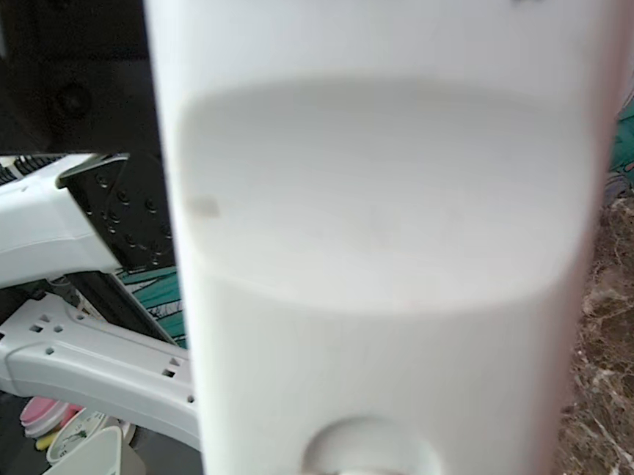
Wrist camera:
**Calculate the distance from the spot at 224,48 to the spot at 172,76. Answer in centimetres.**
0.6 centimetres.

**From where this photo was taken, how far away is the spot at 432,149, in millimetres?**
42 millimetres.

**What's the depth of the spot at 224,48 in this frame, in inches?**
1.6 inches.

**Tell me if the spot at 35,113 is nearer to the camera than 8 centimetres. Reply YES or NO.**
NO.

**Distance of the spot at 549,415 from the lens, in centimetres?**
5.0 centimetres.

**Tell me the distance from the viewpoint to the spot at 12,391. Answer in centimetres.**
39.8 centimetres.

